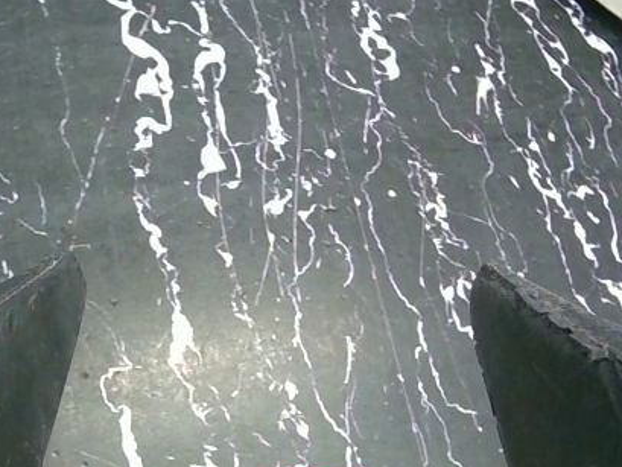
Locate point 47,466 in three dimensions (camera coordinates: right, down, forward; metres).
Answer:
(-0.127, 0.112, 0.317)

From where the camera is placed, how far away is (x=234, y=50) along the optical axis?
1.416ft

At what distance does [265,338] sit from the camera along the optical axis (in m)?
0.377

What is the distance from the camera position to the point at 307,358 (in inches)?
15.05

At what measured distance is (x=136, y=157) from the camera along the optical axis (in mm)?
383

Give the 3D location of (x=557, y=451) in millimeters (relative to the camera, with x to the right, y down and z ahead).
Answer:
(38, 34, 106)

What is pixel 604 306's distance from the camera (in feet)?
1.550

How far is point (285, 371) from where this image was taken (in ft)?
1.229

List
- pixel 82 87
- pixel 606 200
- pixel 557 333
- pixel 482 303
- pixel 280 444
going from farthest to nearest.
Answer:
pixel 606 200, pixel 82 87, pixel 280 444, pixel 482 303, pixel 557 333

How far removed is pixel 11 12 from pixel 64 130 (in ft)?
0.277

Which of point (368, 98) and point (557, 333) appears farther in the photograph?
point (368, 98)

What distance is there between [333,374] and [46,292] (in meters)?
0.274

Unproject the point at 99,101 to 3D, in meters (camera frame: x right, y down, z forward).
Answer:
(-0.127, -0.079, 0.386)

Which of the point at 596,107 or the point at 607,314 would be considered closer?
the point at 607,314

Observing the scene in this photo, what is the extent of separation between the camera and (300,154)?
1.391 feet

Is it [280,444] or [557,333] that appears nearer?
[557,333]

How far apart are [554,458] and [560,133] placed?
44.8cm

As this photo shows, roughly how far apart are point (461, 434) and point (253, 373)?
133 mm

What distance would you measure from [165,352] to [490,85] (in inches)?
12.46

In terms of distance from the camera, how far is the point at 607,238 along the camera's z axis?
1.625ft

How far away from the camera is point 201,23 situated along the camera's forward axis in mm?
430

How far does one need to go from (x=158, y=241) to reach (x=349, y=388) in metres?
0.138

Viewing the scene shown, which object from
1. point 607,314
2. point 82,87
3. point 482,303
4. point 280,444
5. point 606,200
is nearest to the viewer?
point 482,303
